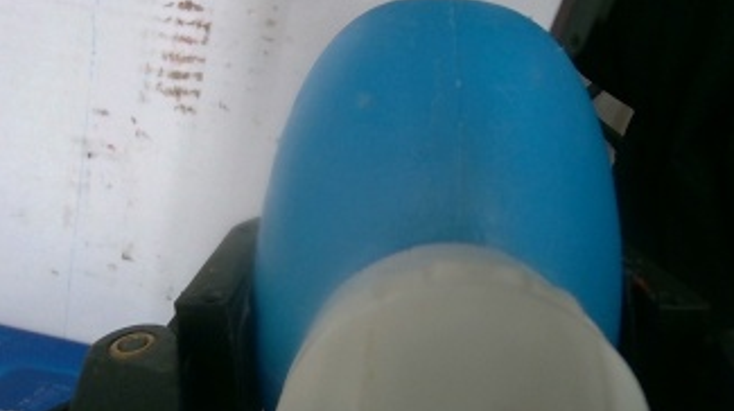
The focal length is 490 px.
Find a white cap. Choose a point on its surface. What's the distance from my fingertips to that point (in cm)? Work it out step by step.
Where the fingertips would meet: pixel (410, 249), depth ≈ 11.4 cm
White cap: pixel (461, 385), depth ≈ 5.3 cm
Forward = object depth - fingertip depth = 5.3 - 11.4 = -6.1 cm
Right of the fingertips ≈ 0.1 cm
Down from the fingertips ≈ 1.1 cm
Total distance = √(forward² + right² + down²) = √((-6.1)² + 0.1² + 1.1²) = 6.2 cm
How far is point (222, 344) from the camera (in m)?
0.07
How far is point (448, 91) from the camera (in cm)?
7.6
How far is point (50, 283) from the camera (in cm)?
36.5
